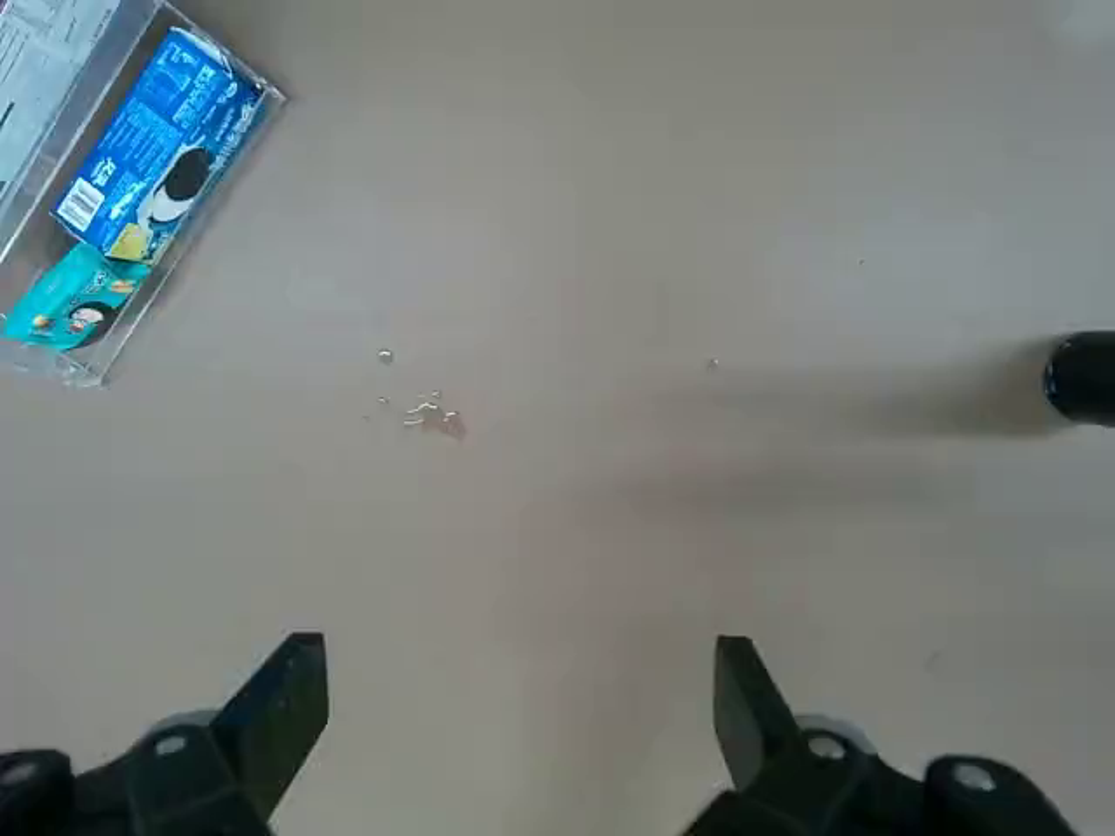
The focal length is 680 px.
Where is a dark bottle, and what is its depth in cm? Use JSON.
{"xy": [1082, 364], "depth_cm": 59.0}
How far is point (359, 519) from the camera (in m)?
0.637
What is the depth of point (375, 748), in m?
0.672
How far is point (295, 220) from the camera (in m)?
0.595
